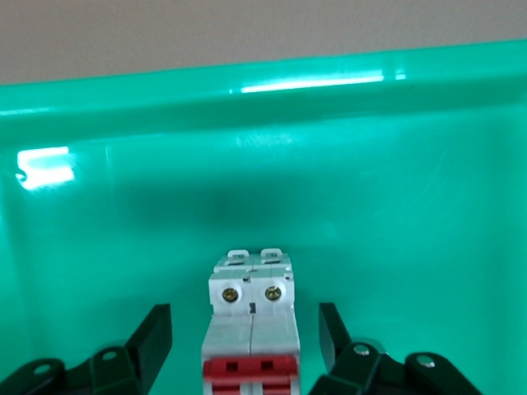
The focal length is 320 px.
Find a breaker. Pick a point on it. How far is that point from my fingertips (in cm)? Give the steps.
Where the fingertips would meet: pixel (244, 314), depth ≈ 16.4 cm
Breaker: pixel (249, 328), depth ≈ 12.7 cm
Forward = object depth − fingertip depth = 12.7 − 16.4 = -3.7 cm
Right of the fingertips ≈ 0.5 cm
Down from the fingertips ≈ -0.8 cm
Total distance = √(forward² + right² + down²) = √((-3.7)² + 0.5² + (-0.8)²) = 3.8 cm
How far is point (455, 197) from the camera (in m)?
0.168
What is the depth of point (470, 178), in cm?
16.7
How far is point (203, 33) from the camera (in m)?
0.159
